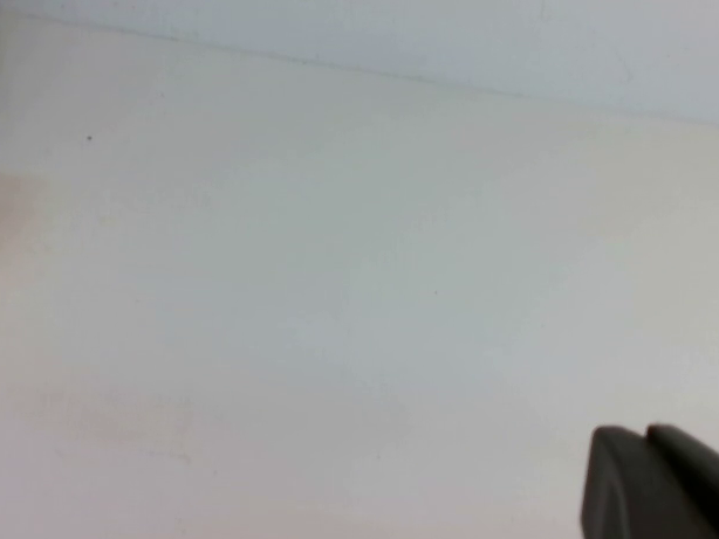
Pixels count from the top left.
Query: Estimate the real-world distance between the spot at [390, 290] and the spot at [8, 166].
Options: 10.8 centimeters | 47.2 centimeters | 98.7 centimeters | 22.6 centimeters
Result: 22.6 centimeters
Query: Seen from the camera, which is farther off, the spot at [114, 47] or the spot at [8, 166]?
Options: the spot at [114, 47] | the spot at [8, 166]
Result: the spot at [114, 47]
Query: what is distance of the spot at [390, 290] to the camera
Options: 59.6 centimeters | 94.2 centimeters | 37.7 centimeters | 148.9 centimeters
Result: 37.7 centimeters
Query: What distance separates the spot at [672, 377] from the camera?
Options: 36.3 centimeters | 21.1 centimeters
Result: 36.3 centimeters
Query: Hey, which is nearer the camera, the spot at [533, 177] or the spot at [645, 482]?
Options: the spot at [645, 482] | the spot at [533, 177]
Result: the spot at [645, 482]
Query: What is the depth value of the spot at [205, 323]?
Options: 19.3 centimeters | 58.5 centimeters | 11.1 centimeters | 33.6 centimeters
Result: 33.6 centimeters
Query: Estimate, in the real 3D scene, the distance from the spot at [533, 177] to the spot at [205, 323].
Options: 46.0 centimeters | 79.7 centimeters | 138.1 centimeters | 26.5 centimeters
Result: 26.5 centimeters
